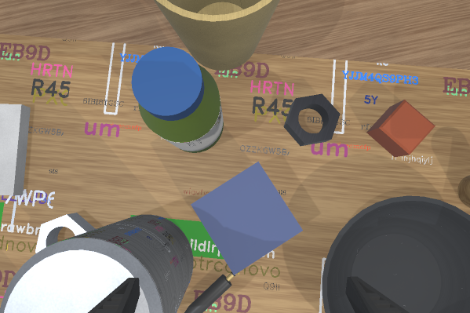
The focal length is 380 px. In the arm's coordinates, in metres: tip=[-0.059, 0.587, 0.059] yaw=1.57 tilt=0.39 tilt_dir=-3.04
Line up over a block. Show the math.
Block: pixel (246, 218)
Where the gripper would land: (239, 250)
Offset right in the image ~ 0.004 m
Offset up in the image ~ 0.018 m
Image right, in the arm's axes = (cos(yaw), sin(yaw)) = (cos(1.57), sin(1.57)) = (0.001, 1.000)
Image up, in the arm's axes = (-sin(yaw), cos(yaw)) = (-1.000, 0.001)
Move = offset right * image right + offset up * image up = 0.004 * (0.001, 1.000) + 0.018 * (-1.000, 0.001) = (-0.018, 0.004) m
Target = tip + move = (-0.059, 0.587) + (-0.018, 0.004) = (-0.077, 0.591) m
Length of the move = sqrt((-0.018)**2 + 0.004**2) = 0.018 m
Already lined up (within 0.02 m)? 0.018 < 0.02, so yes
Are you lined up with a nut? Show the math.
Nut: pixel (322, 110)
Where the gripper would land: (239, 250)
Offset right in the image ~ 0.059 m
Offset up in the image ~ 0.089 m
Image right, in the arm's axes = (cos(yaw), sin(yaw)) = (cos(1.57), sin(1.57)) = (0.001, 1.000)
Image up, in the arm's axes = (-sin(yaw), cos(yaw)) = (-1.000, 0.001)
Move = offset right * image right + offset up * image up = 0.059 * (0.001, 1.000) + 0.089 * (-1.000, 0.001) = (-0.089, 0.059) m
Target = tip + move = (-0.059, 0.587) + (-0.089, 0.059) = (-0.148, 0.646) m
Length of the move = sqrt((-0.089)**2 + 0.059**2) = 0.107 m
Lined up (within 0.02 m)? 0.107 >= 0.02, so no
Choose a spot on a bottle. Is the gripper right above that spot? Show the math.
Bottle: pixel (178, 99)
Where the gripper would land: (239, 250)
Offset right in the image ~ -0.027 m
Offset up in the image ~ 0.074 m
Image right, in the arm's axes = (cos(yaw), sin(yaw)) = (cos(1.57), sin(1.57)) = (0.001, 1.000)
Image up, in the arm's axes = (-sin(yaw), cos(yaw)) = (-1.000, 0.001)
Move = offset right * image right + offset up * image up = -0.027 * (0.001, 1.000) + 0.074 * (-1.000, 0.001) = (-0.074, -0.027) m
Target = tip + move = (-0.059, 0.587) + (-0.074, -0.027) = (-0.133, 0.560) m
Length of the move = sqrt((-0.074)**2 + (-0.027)**2) = 0.079 m
Lined up (within 0.02 m)? 0.079 >= 0.02, so no
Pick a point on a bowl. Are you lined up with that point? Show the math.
Bowl: pixel (404, 260)
Where the gripper would land: (239, 250)
Offset right in the image ~ 0.113 m
Offset up in the image ~ -0.014 m
Image right, in the arm's axes = (cos(yaw), sin(yaw)) = (cos(1.57), sin(1.57)) = (0.001, 1.000)
Image up, in the arm's axes = (-sin(yaw), cos(yaw)) = (-1.000, 0.001)
Move = offset right * image right + offset up * image up = 0.113 * (0.001, 1.000) + (-0.014) * (-1.000, 0.001) = (0.014, 0.113) m
Target = tip + move = (-0.059, 0.587) + (0.014, 0.113) = (-0.045, 0.700) m
Length of the move = sqrt(0.014**2 + 0.113**2) = 0.114 m
Lined up (within 0.02 m)? 0.114 >= 0.02, so no
